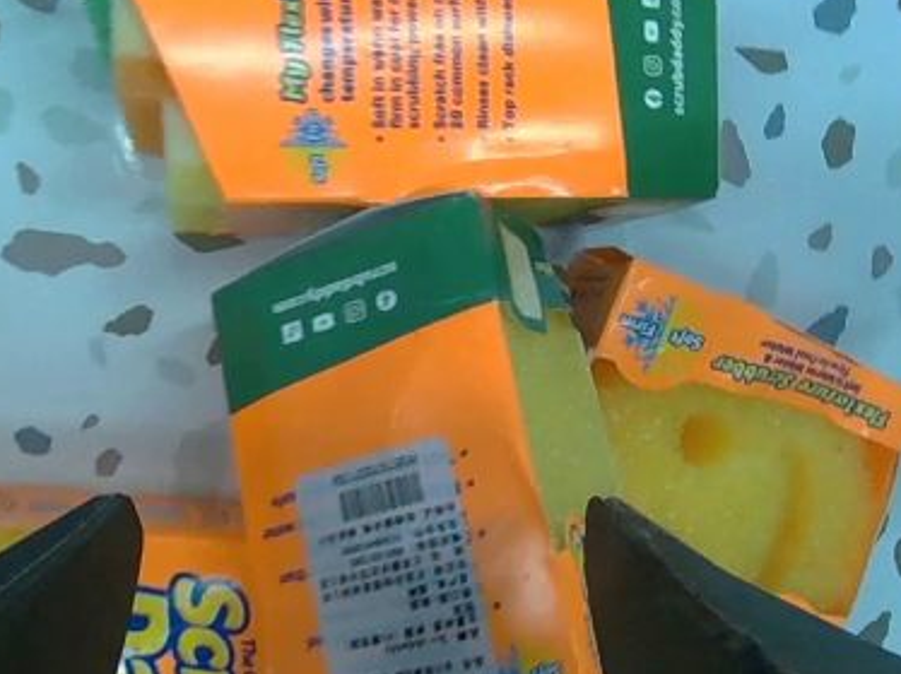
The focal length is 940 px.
**Question:** Determine the axial distance between the fingertips and the shelved sponge pack at column 762, row 446. [inches] Answer in a sentence.
**Answer:** The along-axis distance from the fingertips to the shelved sponge pack at column 762, row 446 works out to 3 inches.

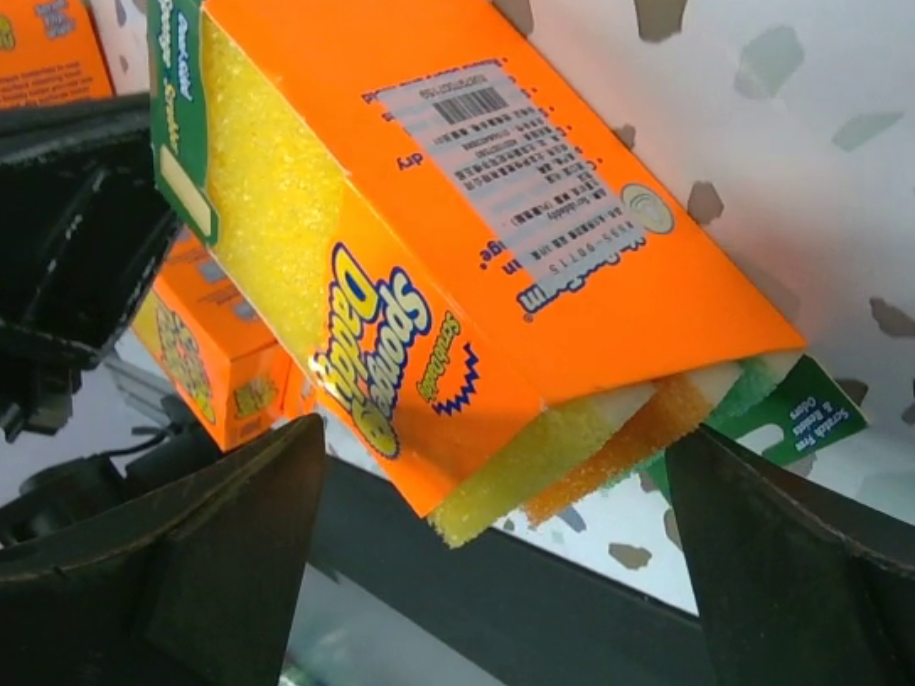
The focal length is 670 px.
**Question:** Determine the axial distance between the fingertips and the orange pack at column 21, row 34. [inches] Answer in a sentence.
**Answer:** The along-axis distance from the fingertips to the orange pack at column 21, row 34 works out to 9 inches.

